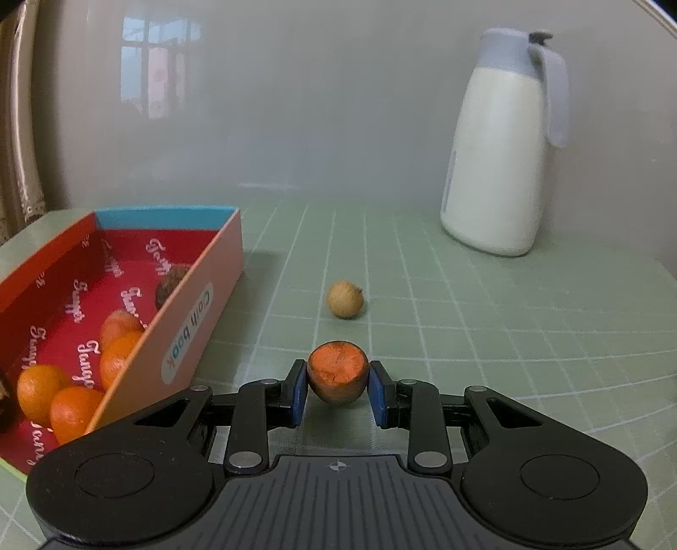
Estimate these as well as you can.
<question>So in this shot, is the box located at (109, 262) right or left of the small tan fruit located at (344, 296)? Format: JSON</question>
<answer>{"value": "left"}</answer>
<question>Is the small tan fruit located at (344, 296) wider than 10 mm in width? Format: JSON</question>
<answer>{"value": true}</answer>
